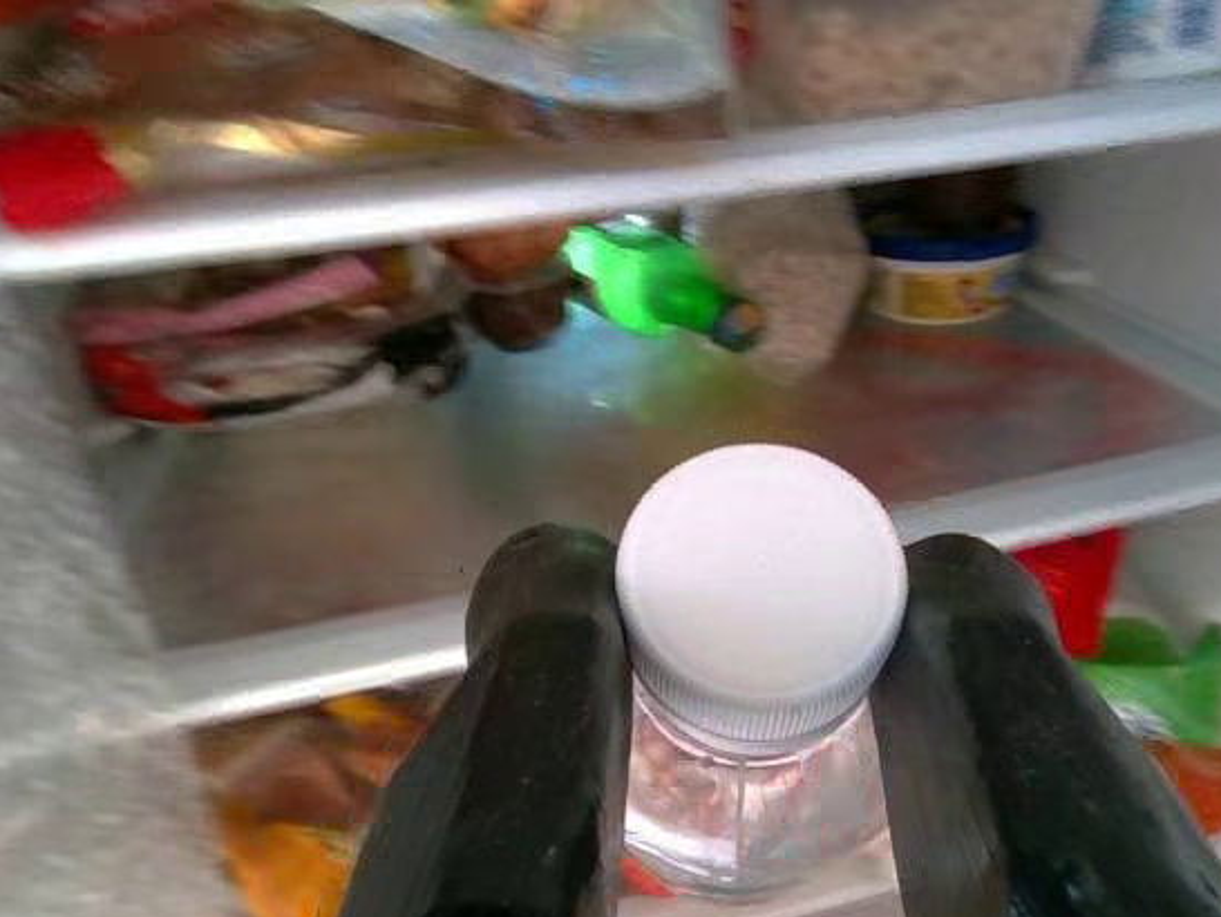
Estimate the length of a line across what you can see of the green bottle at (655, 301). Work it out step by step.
True span: about 6.2 cm
Endpoints: (639, 335), (685, 243)
Span in the image = sqrt((685 - 639)^2 + (335 - 243)^2) = 103 px
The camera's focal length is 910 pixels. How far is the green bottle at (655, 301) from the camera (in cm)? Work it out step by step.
Distance = focal length * true span / span in the image = 910 * 6.2 / 103 = 54.8 cm
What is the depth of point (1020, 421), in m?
0.45
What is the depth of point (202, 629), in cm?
33.3
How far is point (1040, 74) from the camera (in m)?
0.27
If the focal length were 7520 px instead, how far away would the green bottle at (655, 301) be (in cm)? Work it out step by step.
Distance = focal length * true span / span in the image = 7520 * 6.2 / 103 = 452.7 cm
